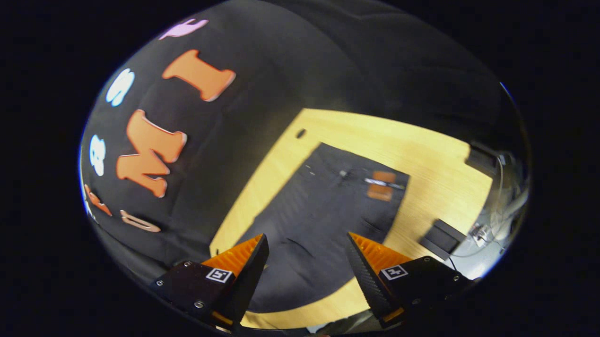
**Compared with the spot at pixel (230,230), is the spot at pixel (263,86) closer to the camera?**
yep

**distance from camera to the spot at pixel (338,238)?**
28.2 centimeters

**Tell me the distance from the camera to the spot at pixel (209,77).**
39.8 centimeters

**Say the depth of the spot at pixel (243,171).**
67.2 centimeters

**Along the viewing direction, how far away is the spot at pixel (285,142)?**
68.2 centimeters

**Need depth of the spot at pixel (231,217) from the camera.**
69.0 centimeters

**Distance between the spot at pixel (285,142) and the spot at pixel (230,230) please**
56.1 centimeters

